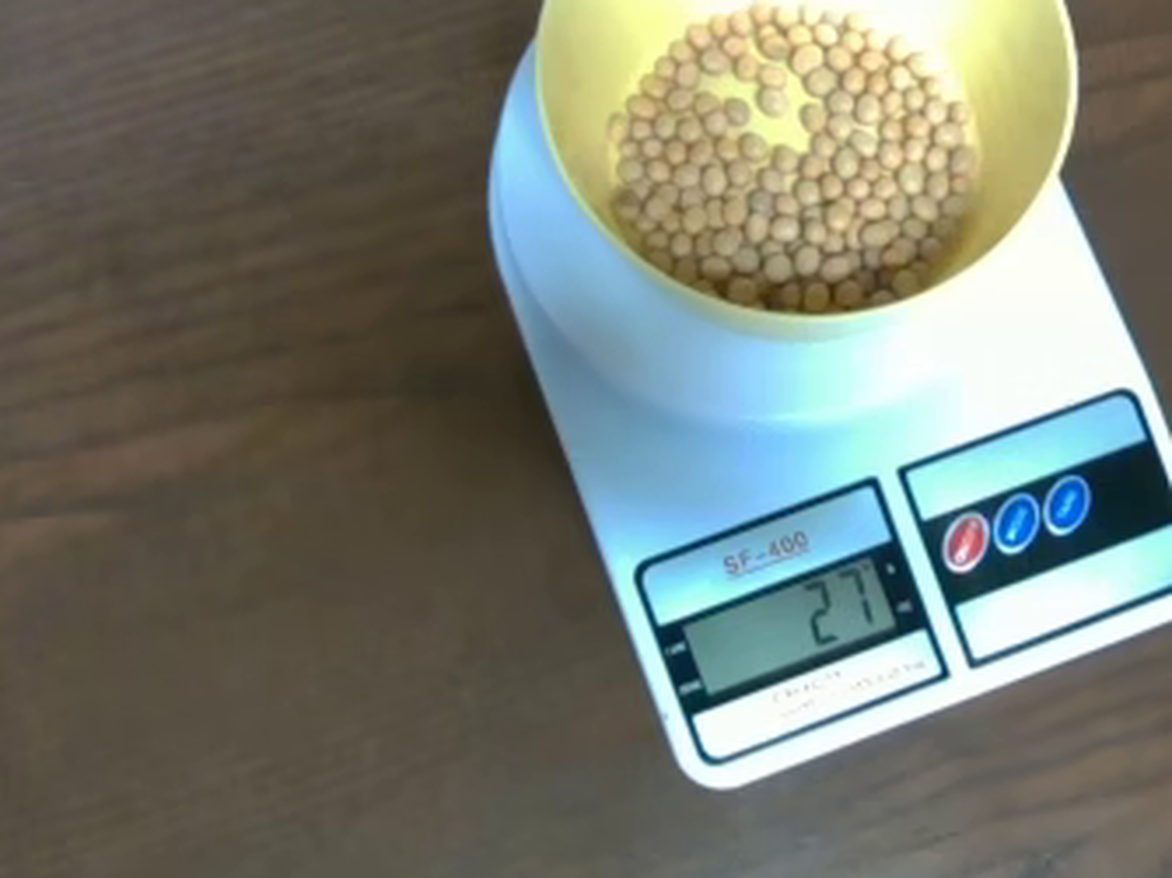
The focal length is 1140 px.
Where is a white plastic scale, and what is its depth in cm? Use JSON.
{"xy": [890, 501], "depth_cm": 29.6}
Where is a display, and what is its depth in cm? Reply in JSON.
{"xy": [802, 620], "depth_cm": 29.4}
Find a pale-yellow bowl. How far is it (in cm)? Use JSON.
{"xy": [984, 26], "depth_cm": 27.3}
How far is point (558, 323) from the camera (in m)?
0.28
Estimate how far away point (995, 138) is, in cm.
27.8
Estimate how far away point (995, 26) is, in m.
0.27
